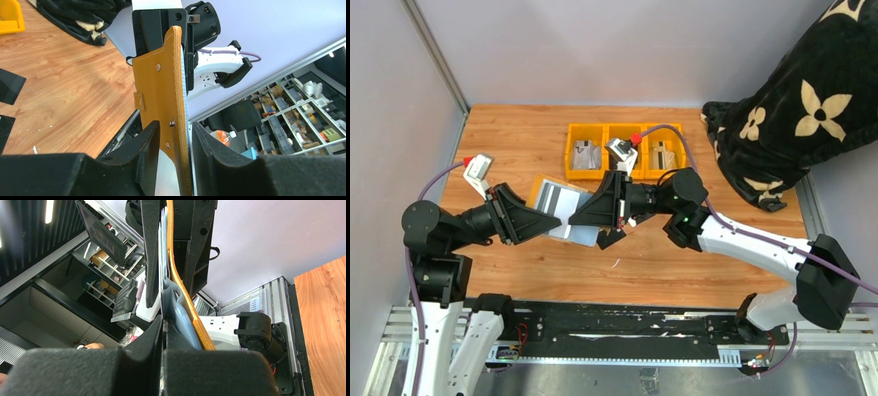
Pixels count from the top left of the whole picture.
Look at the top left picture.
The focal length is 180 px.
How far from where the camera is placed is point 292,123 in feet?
15.823

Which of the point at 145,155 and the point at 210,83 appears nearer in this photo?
the point at 145,155

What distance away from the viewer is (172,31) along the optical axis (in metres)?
0.111

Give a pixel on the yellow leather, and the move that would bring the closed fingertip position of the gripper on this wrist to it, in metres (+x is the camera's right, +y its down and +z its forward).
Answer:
(163, 93), offset (-0.009, -0.023, -0.017)

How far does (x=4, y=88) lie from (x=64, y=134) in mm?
161

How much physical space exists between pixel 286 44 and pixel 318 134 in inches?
185.42

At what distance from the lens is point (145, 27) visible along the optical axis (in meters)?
0.186

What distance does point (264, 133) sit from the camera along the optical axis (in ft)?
16.320

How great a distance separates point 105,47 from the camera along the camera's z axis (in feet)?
2.454

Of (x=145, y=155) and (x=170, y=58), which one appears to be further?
(x=170, y=58)

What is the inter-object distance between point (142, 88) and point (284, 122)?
18.786 ft

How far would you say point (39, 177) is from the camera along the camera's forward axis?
0.101 feet

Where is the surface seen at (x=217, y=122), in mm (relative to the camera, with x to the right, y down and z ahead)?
(629, 346, 2665)

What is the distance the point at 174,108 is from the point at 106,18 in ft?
2.315

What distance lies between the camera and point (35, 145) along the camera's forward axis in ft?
1.261

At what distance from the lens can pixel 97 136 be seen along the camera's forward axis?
0.516m

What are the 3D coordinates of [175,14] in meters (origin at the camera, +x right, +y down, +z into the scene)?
(0.000, -0.092, 0.189)
